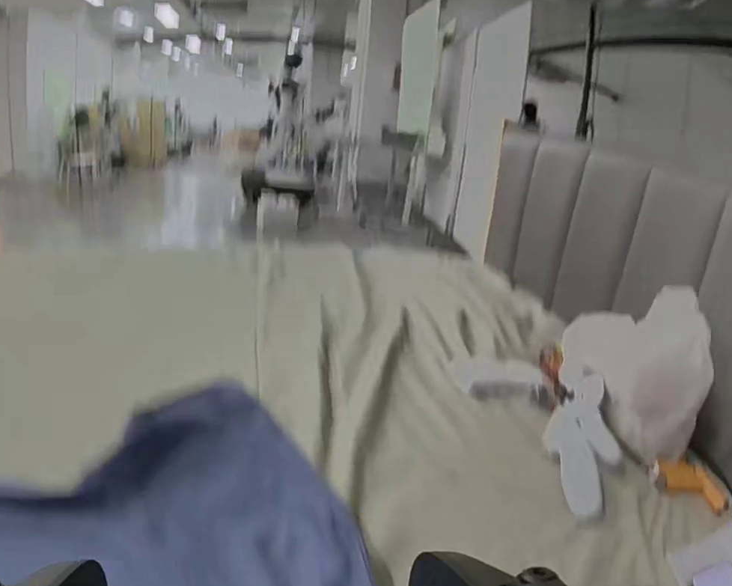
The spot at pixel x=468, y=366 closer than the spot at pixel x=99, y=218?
yes

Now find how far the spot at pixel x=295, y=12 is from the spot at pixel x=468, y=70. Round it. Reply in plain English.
The spot at pixel x=468, y=70 and the spot at pixel x=295, y=12 are 4.3 m apart.

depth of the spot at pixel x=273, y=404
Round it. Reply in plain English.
The range from the camera to the spot at pixel x=273, y=404 is 0.4 m.

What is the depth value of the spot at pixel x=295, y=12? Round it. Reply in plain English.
In this image, the depth of the spot at pixel x=295, y=12 is roughly 6.0 m.

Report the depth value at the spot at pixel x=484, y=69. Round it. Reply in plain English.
The estimated depth of the spot at pixel x=484, y=69 from the camera is 2.9 m.

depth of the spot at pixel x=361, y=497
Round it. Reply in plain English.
By my estimate, the spot at pixel x=361, y=497 is 0.3 m from the camera.

